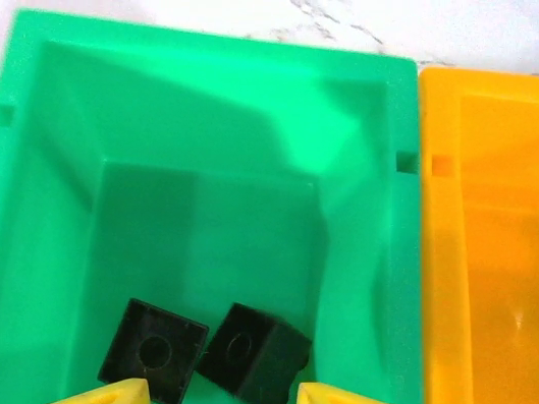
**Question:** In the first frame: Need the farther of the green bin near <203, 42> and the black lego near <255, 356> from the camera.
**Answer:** the black lego

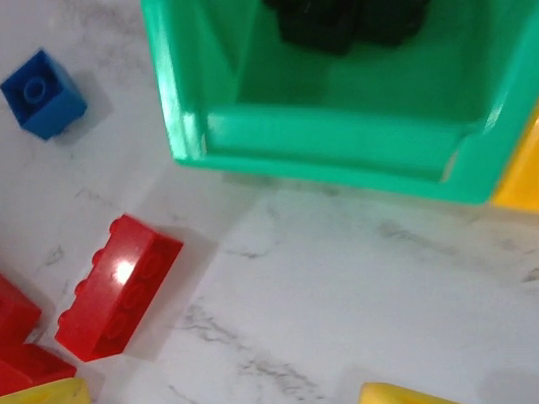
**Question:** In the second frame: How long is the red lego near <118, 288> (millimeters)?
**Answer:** approx. 63 mm

